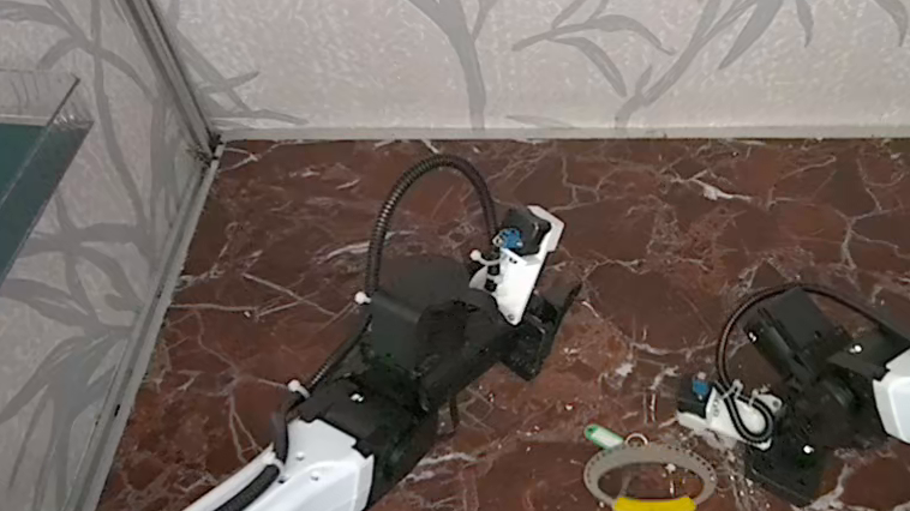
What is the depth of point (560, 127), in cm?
127.3
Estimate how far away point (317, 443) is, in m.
0.58
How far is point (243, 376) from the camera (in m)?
1.00
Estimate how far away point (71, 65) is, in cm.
98.4
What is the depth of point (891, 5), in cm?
112.7
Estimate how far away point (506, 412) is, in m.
0.97
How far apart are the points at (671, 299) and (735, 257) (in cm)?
10.5
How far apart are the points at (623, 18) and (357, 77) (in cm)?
37.2
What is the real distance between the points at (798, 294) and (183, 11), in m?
0.84
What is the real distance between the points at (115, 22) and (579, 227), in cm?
61.5
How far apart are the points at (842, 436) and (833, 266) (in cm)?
39.5
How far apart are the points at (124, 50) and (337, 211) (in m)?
0.32
